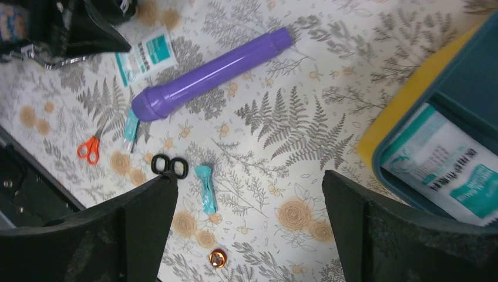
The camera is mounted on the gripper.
Input: If I'm looking through this camera, how far away is the gauze dressing packet near (433, 157)?
Output: 19.6cm
Input: how far from the purple cylinder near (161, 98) are the gripper tips right now
Output: 23.9cm
Input: Does the gauze dressing packet near (433, 157) lie on the left-hand or right-hand side of the gripper?
Output: right
